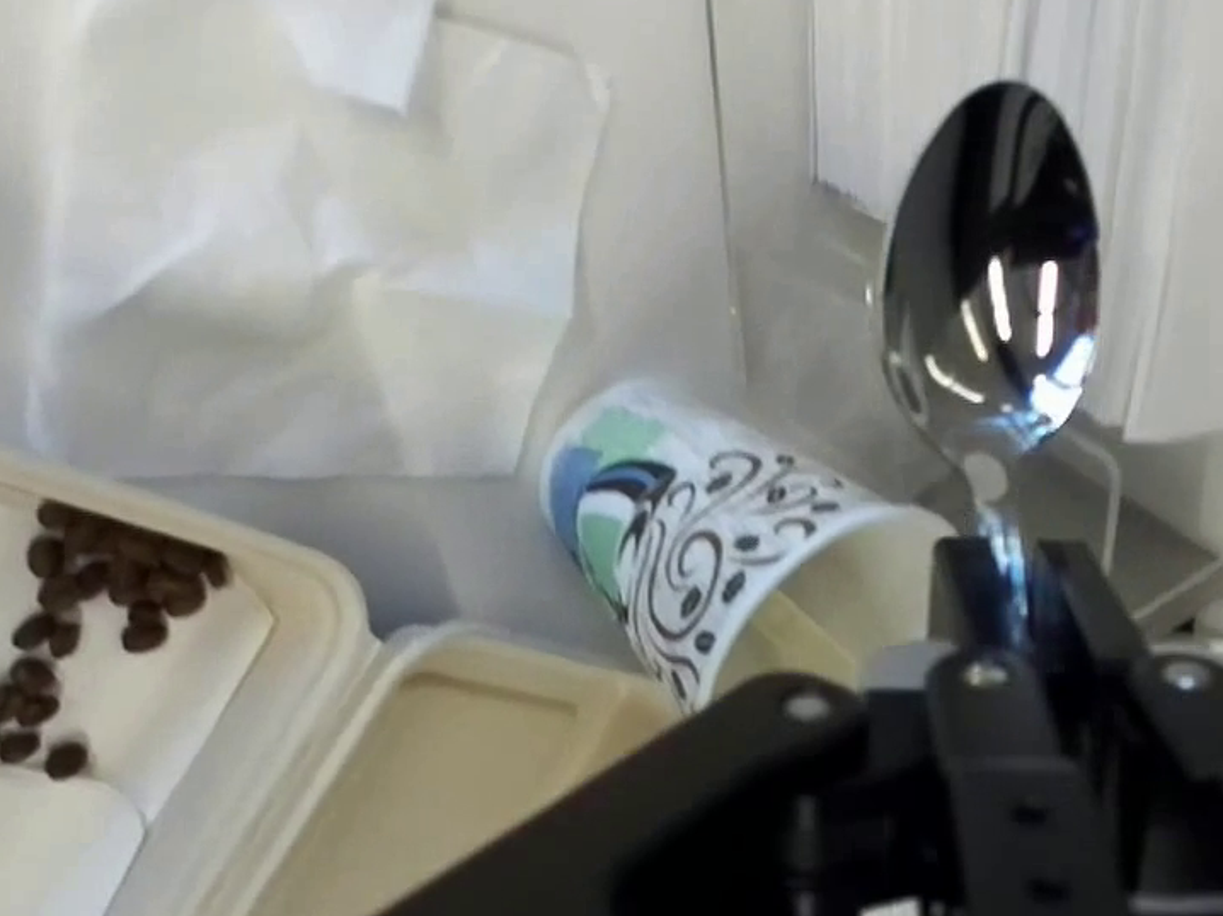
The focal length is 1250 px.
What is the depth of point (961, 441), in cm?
18.5
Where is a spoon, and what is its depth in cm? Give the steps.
Position in the image: (990, 259)
Opposite edges: (883, 363), (1092, 363)
Apparent size = 1092 - 883 = 209 px
True size ≈ 3.1 cm
Depth = focal length * true size / apparent size = 1250 * 3.1 / 209 = 18.5 cm
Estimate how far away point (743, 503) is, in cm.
30.9
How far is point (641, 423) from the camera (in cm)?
35.2
